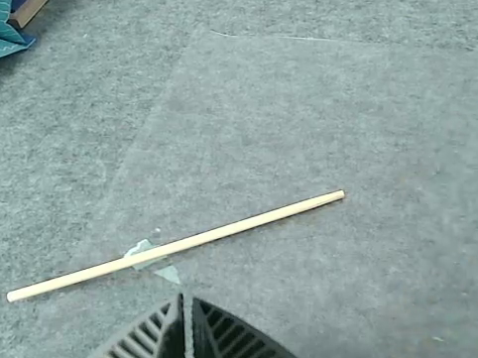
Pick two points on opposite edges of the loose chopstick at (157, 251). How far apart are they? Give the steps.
Actual size ≈ 19.3 cm
Opposite edges: (7, 298), (344, 194)
Size in the image = √((344 - 7)² + (298 - 194)²) = 353 px
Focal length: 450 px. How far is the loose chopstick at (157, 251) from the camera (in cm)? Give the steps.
Depth = focal length × actual size / size in the image = 450 × 19.3 / 353 = 24.6 cm
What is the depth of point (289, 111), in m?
0.299
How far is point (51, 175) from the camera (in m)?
0.290
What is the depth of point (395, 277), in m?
0.226
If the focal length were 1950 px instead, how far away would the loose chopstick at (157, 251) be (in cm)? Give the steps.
Depth = focal length × actual size / size in the image = 1950 × 19.3 / 353 = 106.6 cm
